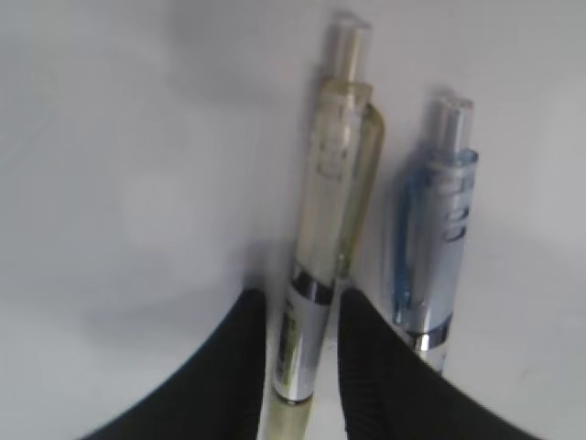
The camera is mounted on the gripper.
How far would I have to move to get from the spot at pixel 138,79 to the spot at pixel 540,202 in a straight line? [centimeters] 9.7 cm
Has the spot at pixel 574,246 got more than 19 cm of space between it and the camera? no
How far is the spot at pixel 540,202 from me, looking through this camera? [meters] 0.111 m
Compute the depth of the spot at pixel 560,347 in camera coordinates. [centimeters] 13.4 cm
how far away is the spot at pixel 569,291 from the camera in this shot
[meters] 0.125 m
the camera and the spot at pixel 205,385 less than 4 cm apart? no
